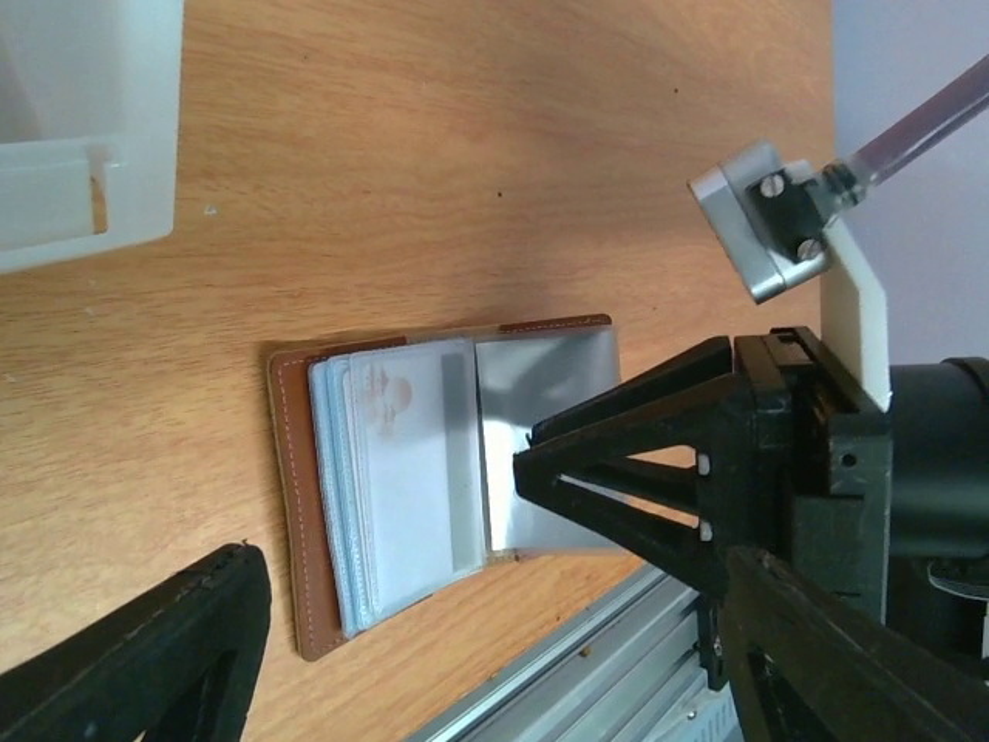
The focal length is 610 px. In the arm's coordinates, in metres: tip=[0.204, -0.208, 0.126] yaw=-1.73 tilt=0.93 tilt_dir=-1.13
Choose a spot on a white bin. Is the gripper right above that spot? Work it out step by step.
White bin: pixel (87, 68)
Spot straight below the gripper: (195, 483)
Offset right in the image ≈ -0.040 m
Offset up in the image ≈ 0.092 m
Image right, in the arm's axes = (cos(yaw), sin(yaw)) = (cos(-1.73), sin(-1.73)) = (-0.159, -0.987)
Image up, in the arm's axes = (-sin(yaw), cos(yaw)) = (0.987, -0.159)
Move = offset right × image right + offset up × image up = -0.040 × (-0.159, -0.987) + 0.092 × (0.987, -0.159) = (0.097, 0.025) m
Target = tip + move = (0.204, -0.208) + (0.097, 0.025) = (0.301, -0.183) m
Distance to move = √(0.097² + 0.025²) = 0.100 m
Lined up (within 0.02 m)? 0.100 ≥ 0.02, so no
